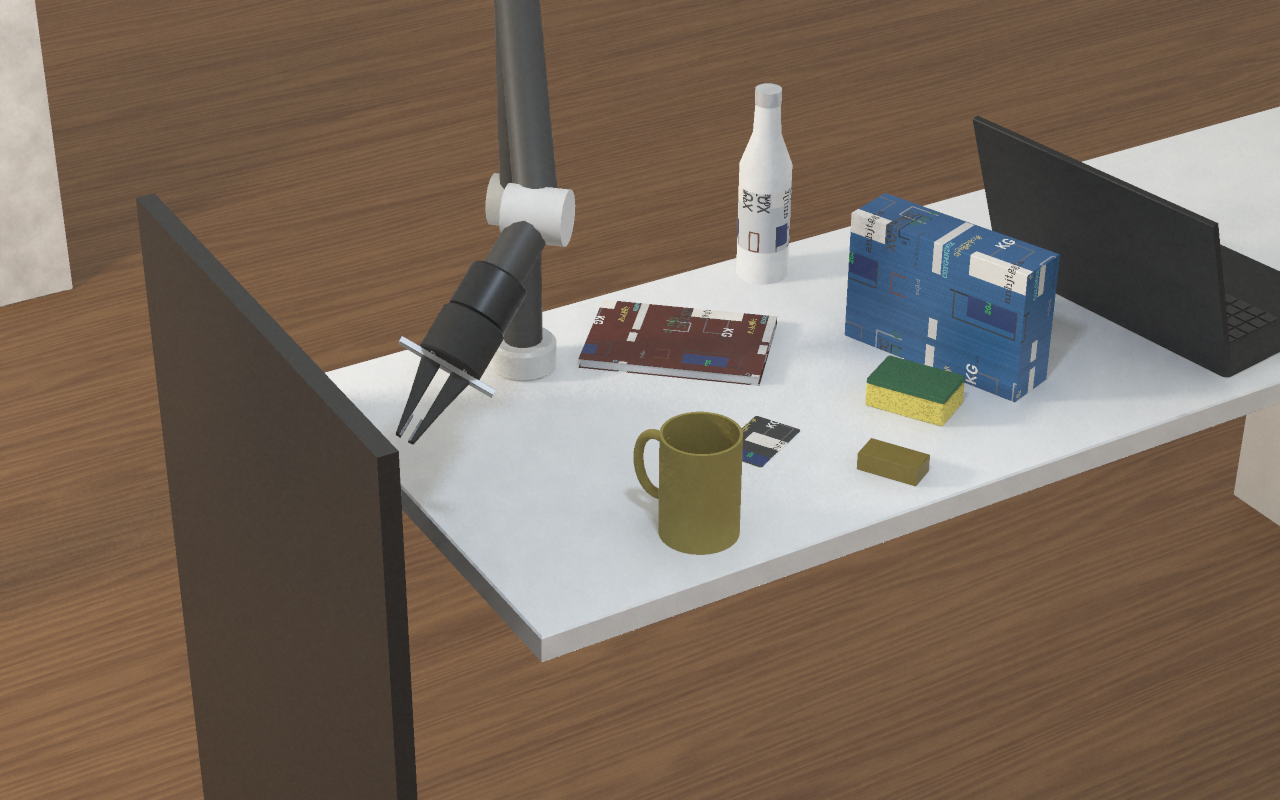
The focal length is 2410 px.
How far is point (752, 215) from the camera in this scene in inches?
107.56

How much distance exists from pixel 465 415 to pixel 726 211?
1.894 meters

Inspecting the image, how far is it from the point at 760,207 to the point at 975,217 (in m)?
0.337

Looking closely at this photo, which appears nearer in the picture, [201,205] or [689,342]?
[689,342]

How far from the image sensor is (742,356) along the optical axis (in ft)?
8.559

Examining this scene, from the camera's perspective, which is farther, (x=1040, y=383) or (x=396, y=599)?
(x=1040, y=383)

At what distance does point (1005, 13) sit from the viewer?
203.43 inches

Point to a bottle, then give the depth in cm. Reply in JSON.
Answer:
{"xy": [764, 195], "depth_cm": 271.5}

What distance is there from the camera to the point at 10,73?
3.847 metres

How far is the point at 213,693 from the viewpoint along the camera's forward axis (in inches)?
103.80

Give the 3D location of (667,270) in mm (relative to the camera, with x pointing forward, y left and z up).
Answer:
(4158, -47, 224)

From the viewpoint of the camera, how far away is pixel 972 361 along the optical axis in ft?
8.422

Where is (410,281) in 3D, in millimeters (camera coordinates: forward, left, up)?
(4118, 392, 203)

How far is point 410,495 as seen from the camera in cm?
239.4

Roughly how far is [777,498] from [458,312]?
15.61 inches

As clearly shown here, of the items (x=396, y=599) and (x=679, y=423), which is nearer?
(x=396, y=599)

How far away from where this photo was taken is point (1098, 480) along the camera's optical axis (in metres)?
3.598

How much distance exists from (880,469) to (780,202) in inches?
16.88
